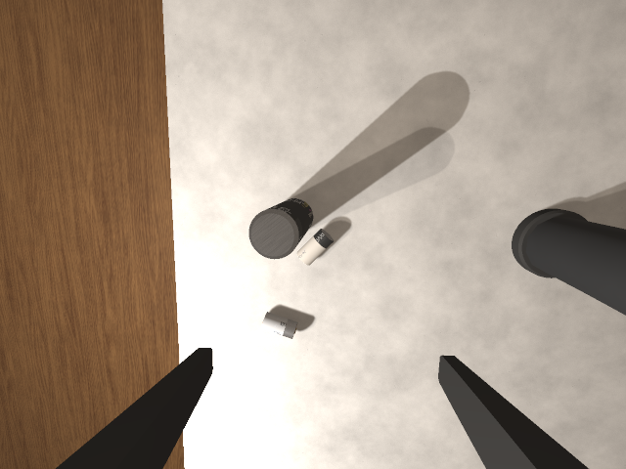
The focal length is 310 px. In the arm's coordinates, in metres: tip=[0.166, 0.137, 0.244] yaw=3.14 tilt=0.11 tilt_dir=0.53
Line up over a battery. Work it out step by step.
Battery: pixel (315, 246)
Where the gripper would land: (343, 225)
Offset right in the picture ≈ -0.036 m
Offset up in the picture ≈ -0.027 m
Picture right, in the arm's axes = (cos(yaw), sin(yaw)) = (cos(3.14), sin(3.14)) = (-1.000, 0.002)
Picture up, in the arm's axes = (-sin(yaw), cos(yaw)) = (-0.002, -1.000)
Move = offset right × picture right + offset up × picture up = -0.036 × (-1.000, 0.002) + (-0.027) × (-0.002, -1.000) = (0.036, 0.027) m
Target = tip + move = (0.166, 0.137) + (0.036, 0.027) = (0.202, 0.164) m
Length of the move = √(0.036² + 0.027²) = 0.045 m
Already lined up (within 0.02 m)? 0.045 ≥ 0.02, so no
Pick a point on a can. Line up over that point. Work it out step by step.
Can: pixel (280, 228)
Where the gripper would land: (343, 225)
Offset right in the picture ≈ -0.061 m
Offset up in the picture ≈ 0.018 m
Picture right, in the arm's axes = (cos(yaw), sin(yaw)) = (cos(3.14), sin(3.14)) = (-1.000, 0.002)
Picture up, in the arm's axes = (-sin(yaw), cos(yaw)) = (-0.002, -1.000)
Move = offset right × picture right + offset up × picture up = -0.061 × (-1.000, 0.002) + 0.018 × (-0.002, -1.000) = (0.061, -0.018) m
Target = tip + move = (0.166, 0.137) + (0.061, -0.018) = (0.227, 0.119) m
Length of the move = √(0.061² + (-0.018)²) = 0.064 m
Already lined up (within 0.02 m)? 0.064 ≥ 0.02, so no
